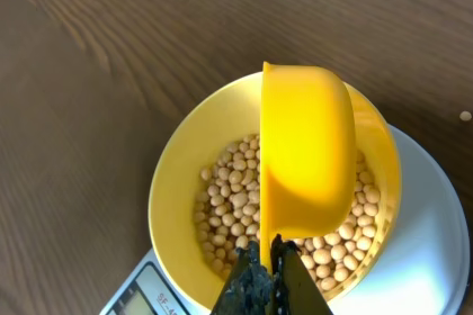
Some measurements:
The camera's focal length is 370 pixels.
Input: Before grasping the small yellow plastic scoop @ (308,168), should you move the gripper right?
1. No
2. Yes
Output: 2
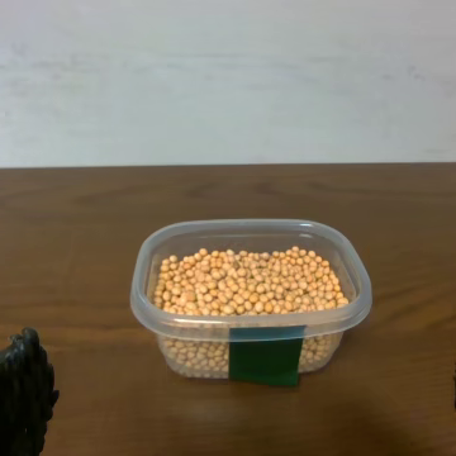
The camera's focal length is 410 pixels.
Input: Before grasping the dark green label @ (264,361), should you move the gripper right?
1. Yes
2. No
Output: 1
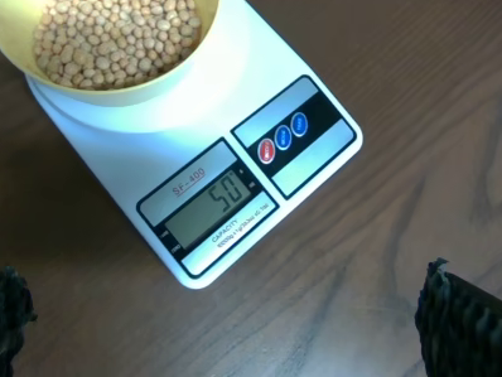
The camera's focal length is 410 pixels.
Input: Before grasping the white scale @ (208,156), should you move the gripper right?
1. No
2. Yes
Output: 1
